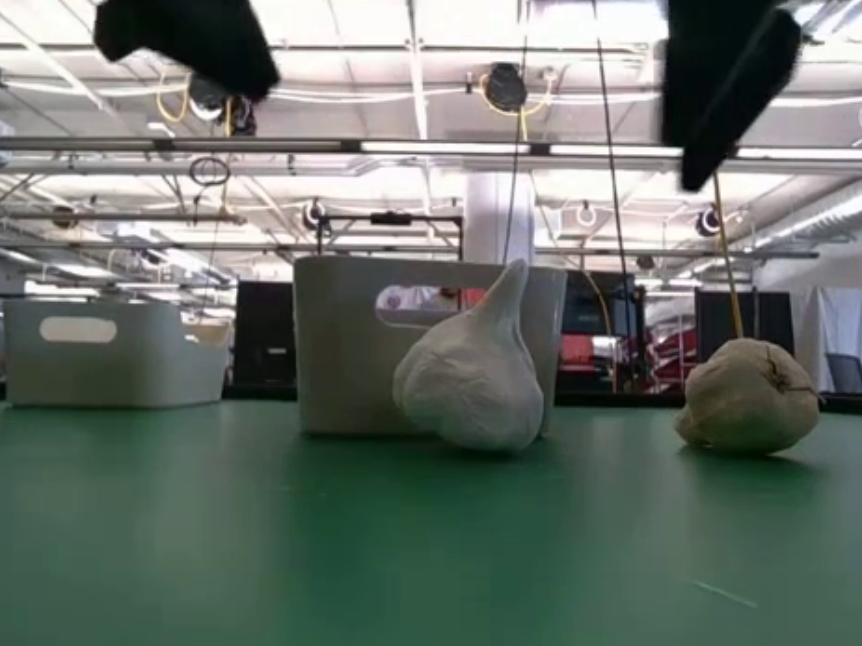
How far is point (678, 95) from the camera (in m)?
0.222
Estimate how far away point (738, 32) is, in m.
0.208
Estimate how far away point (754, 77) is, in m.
0.292
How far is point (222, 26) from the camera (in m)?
0.303
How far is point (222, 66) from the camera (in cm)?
33.8
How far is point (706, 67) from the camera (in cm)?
21.6
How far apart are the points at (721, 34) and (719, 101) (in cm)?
2.2
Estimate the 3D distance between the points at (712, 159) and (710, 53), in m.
0.089
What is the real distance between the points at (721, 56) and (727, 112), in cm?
9.2
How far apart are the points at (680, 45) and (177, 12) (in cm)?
23.1
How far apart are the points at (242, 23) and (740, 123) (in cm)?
25.1
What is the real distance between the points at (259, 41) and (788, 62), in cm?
26.1
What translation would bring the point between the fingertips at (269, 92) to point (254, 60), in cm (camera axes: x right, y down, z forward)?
-0.2, -0.8, -2.2
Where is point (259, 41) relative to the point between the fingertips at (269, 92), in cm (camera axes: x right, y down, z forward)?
0.1, -1.8, -2.2
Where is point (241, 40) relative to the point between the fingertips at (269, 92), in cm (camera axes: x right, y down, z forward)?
-0.7, -1.6, -2.8
